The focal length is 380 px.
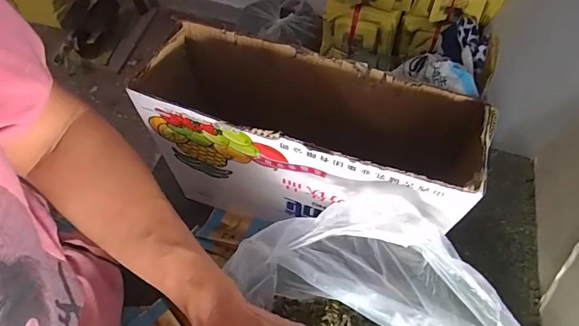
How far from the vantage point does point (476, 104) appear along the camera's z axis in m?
0.372

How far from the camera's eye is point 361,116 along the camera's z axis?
0.435m

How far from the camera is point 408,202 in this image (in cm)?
36.1

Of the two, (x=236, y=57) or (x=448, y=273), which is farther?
(x=236, y=57)

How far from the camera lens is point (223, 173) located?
0.469 meters

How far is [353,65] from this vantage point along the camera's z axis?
393 millimetres

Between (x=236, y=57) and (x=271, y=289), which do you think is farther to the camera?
(x=236, y=57)

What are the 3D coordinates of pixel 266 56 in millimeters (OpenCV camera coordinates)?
(-25, -117, 415)

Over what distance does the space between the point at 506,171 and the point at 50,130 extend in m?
0.632

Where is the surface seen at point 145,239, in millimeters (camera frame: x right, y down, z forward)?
(-118, 63, 309)

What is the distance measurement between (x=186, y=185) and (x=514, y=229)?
497 mm

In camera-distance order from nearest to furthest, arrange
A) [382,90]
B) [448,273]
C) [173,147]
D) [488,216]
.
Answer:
[448,273] < [382,90] < [173,147] < [488,216]

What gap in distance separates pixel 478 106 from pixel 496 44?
746 mm

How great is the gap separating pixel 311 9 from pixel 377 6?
0.749 m

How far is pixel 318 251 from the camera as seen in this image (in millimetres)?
375

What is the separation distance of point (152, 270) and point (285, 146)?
0.158 meters

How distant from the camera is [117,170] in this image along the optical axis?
331 mm

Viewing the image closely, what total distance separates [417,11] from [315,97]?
89.0 cm

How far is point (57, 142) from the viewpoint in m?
0.318

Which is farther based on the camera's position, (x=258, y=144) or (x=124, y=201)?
(x=258, y=144)

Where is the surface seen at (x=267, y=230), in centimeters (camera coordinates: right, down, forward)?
(-2.1, 6.5, 36.5)

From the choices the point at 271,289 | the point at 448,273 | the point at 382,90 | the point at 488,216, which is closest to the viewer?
the point at 448,273

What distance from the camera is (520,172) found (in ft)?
2.039
